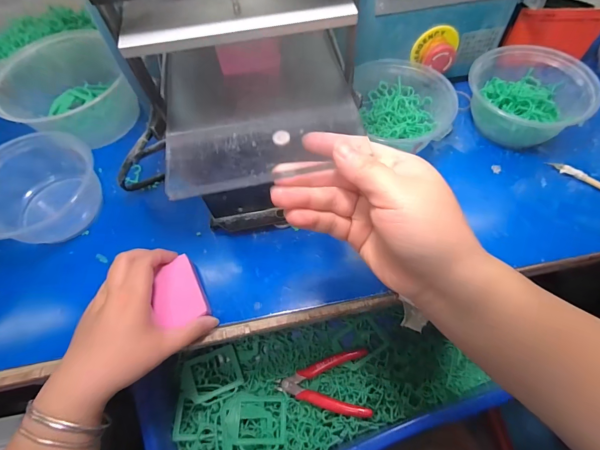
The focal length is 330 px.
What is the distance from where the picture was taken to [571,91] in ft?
1.266

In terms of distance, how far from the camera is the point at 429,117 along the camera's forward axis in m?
0.405

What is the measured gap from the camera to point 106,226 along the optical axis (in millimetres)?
396

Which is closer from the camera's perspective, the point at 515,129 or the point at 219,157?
the point at 219,157

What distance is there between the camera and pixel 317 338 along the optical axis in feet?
1.439

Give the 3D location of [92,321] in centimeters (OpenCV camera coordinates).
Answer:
(-17.4, 8.1, 28.2)

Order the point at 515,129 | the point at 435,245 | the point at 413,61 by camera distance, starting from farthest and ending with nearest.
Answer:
1. the point at 413,61
2. the point at 515,129
3. the point at 435,245

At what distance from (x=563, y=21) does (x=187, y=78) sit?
47.1cm

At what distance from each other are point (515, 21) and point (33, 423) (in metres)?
0.644

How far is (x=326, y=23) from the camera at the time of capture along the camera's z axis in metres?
0.196

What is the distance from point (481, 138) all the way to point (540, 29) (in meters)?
0.167

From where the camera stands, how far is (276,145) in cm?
22.4

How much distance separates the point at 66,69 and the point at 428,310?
56.7cm

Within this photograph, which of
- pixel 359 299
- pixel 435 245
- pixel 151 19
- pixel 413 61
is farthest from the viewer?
pixel 413 61

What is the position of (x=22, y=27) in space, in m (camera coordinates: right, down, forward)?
(-0.402, -0.286, 0.504)

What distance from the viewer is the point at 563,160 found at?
0.386 metres

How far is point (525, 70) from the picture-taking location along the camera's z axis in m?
0.415

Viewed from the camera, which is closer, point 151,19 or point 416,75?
point 151,19

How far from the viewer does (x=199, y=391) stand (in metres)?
0.398

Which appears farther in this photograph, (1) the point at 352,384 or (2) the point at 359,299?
(1) the point at 352,384

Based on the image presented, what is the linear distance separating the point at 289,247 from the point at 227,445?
241mm

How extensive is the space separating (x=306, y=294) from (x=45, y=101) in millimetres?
453

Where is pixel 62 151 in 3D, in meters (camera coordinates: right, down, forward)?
(-0.282, -0.086, 0.407)
